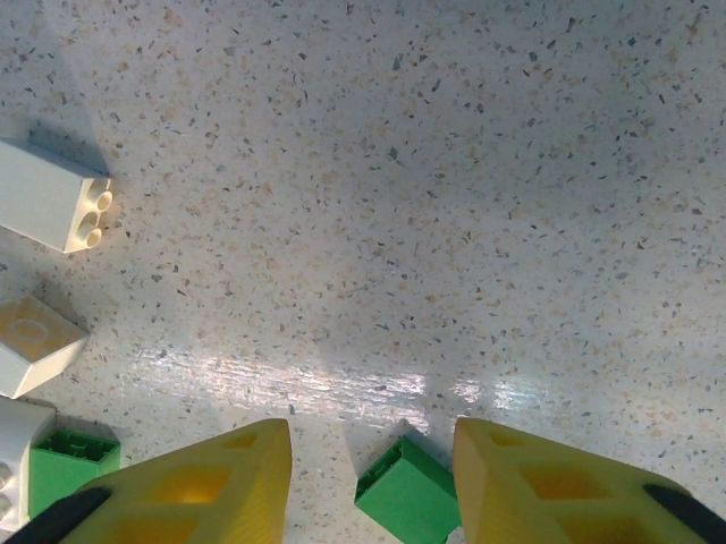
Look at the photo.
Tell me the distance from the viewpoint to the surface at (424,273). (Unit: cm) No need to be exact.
18
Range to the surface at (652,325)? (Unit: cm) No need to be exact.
17
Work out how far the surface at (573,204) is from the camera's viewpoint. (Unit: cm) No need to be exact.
16
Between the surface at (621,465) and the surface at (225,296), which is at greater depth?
surface at (225,296)
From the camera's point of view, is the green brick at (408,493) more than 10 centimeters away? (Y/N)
Y
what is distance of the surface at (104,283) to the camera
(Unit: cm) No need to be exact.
19
